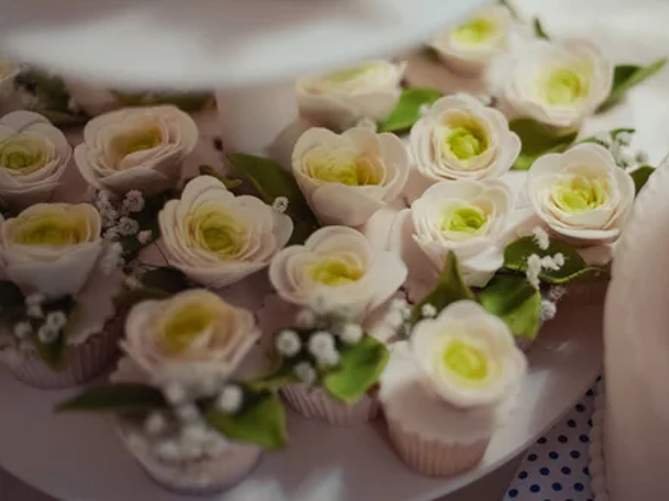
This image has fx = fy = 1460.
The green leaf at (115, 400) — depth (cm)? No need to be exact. It's 63 cm away.
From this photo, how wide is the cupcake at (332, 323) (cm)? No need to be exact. That'd be about 6 cm.
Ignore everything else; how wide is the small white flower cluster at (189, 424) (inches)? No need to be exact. Looks like 2 in.
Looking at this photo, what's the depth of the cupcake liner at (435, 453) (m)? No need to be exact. It's about 0.65 m away.
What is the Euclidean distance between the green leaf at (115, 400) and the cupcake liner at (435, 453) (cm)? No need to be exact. I get 14 cm.
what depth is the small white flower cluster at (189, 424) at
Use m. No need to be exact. Looks like 0.62 m.
